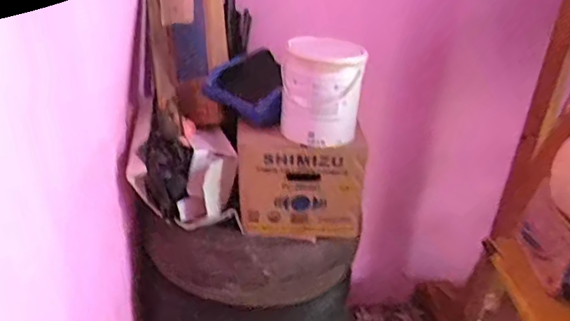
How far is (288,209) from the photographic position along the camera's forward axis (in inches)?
51.18

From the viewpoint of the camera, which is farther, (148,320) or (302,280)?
(148,320)

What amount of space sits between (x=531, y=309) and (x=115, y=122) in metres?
0.98

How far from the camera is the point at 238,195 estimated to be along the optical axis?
1.33 metres

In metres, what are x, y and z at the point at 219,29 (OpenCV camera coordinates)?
(-0.185, -0.368, 1.515)

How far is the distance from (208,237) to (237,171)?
0.18 metres

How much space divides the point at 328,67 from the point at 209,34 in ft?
1.61

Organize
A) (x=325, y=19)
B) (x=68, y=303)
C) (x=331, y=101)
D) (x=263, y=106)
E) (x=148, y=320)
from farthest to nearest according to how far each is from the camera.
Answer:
(x=325, y=19)
(x=148, y=320)
(x=263, y=106)
(x=331, y=101)
(x=68, y=303)

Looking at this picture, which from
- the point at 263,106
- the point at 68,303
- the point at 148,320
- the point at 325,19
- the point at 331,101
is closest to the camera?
the point at 68,303

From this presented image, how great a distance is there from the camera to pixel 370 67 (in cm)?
202.4

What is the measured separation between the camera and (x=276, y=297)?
4.242 ft

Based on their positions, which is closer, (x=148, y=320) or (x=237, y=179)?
(x=237, y=179)

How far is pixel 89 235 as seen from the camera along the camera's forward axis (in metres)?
1.11

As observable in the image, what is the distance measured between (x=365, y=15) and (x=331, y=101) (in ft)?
2.21

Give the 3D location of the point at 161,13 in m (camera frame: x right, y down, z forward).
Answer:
(-0.339, -0.403, 1.475)

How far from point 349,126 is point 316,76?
7.91 inches

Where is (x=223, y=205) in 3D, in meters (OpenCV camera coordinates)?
(-0.152, 0.110, 1.331)

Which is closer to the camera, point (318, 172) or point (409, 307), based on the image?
point (318, 172)

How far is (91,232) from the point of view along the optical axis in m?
1.13

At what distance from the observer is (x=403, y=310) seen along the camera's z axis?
2.04m

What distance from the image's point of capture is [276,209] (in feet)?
4.29

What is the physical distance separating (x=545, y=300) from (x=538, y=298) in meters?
0.01

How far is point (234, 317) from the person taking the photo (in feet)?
5.20
